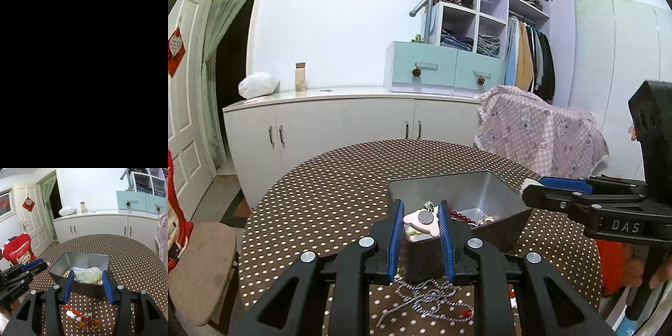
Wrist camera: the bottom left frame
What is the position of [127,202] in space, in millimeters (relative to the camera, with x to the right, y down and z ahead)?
(492, -569, 693)

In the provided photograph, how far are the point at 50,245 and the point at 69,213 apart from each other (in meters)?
1.26

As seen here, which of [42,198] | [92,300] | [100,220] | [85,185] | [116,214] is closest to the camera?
[92,300]

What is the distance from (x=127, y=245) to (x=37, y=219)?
2136 millimetres

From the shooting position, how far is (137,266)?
22.2 cm

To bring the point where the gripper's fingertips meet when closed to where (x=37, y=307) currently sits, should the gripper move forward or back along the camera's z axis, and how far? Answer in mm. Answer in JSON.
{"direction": "back", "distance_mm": 77}

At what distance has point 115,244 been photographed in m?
0.36

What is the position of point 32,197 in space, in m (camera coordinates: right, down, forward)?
(-1.327, -1.363, 1.332)

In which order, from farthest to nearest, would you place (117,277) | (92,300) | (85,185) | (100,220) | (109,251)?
1. (85,185)
2. (100,220)
3. (109,251)
4. (117,277)
5. (92,300)

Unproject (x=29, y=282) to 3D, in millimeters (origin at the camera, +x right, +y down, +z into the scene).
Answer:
(-95, 52, 107)

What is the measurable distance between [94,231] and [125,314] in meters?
1.04

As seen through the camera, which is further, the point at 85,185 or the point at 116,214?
the point at 85,185

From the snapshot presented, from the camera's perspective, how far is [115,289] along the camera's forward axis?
0.234 feet

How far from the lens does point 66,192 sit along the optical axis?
1.26 m

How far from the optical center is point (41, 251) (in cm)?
191.6

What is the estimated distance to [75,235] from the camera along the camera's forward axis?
119.2 cm

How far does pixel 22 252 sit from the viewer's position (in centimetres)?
75.8

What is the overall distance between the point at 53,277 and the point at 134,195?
105.3 centimetres

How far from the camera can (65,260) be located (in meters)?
0.25

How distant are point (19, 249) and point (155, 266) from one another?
3.871ft

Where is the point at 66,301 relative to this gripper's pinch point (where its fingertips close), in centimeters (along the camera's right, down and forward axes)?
(-2.5, 1.1, -6.3)

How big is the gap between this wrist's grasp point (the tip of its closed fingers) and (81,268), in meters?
0.14

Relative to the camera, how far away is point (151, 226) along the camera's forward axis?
2.083 ft

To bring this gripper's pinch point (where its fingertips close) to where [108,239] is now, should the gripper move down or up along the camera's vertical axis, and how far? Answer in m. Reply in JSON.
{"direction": "up", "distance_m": 0.101}

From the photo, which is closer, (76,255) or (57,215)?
(76,255)

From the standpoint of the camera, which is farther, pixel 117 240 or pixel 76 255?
pixel 117 240

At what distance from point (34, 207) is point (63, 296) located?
2228 millimetres
